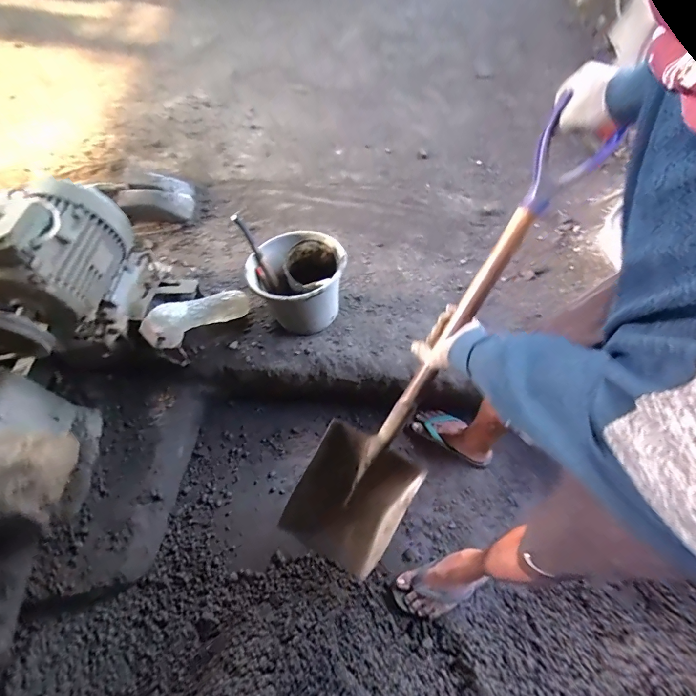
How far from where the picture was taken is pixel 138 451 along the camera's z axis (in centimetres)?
98.9

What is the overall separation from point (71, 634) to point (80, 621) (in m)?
0.026

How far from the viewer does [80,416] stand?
95.3cm

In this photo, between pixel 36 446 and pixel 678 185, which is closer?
pixel 678 185

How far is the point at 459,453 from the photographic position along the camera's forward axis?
3.682ft

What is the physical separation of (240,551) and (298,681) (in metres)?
0.335

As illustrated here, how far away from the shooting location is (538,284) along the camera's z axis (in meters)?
1.202

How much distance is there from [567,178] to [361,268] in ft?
2.362

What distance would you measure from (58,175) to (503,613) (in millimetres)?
2012

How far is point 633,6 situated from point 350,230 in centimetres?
191.7

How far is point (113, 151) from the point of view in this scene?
1522 mm

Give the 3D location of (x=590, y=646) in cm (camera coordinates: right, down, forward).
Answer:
(53.2, 65.5, 83.7)

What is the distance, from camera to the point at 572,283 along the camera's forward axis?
3.865ft

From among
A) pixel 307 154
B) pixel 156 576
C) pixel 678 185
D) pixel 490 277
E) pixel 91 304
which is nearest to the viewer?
pixel 678 185

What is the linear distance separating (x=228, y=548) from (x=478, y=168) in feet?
5.260

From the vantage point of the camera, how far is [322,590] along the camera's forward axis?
89.0cm

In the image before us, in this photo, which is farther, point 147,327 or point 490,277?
point 147,327

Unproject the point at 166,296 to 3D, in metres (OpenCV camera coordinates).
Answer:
(-0.499, -0.142, 1.045)

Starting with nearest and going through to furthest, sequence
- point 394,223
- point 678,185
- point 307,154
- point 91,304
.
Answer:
point 678,185
point 91,304
point 394,223
point 307,154

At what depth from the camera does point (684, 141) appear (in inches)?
6.67

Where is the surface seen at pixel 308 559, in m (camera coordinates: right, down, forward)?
(-0.101, 0.541, 0.974)

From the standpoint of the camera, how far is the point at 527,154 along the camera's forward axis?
1549mm

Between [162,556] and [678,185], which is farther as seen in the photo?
[162,556]
